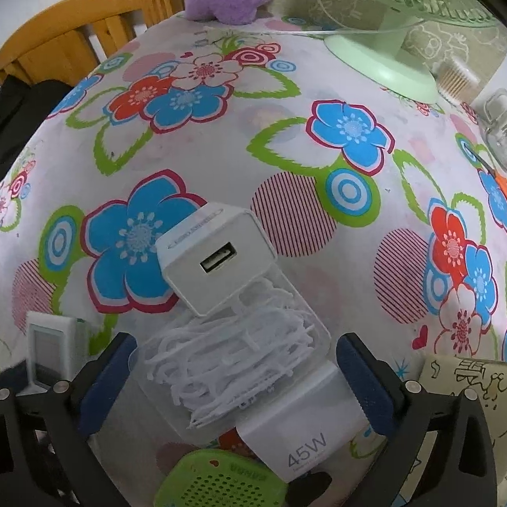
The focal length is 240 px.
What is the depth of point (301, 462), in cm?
8.5
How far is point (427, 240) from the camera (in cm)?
13.5
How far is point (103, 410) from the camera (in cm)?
7.2
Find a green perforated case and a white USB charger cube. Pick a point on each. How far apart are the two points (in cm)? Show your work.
Green perforated case: pixel (204, 468), depth ≈ 10.0 cm
White USB charger cube: pixel (219, 249), depth ≈ 8.2 cm
Gap across the image ≈ 12.1 cm
Depth gap = 10.0 − 8.2 = 1.8 cm
Total distance = √(gap across the image² + depth gap²) = √(12.1² + 1.8²) = 12.2 cm
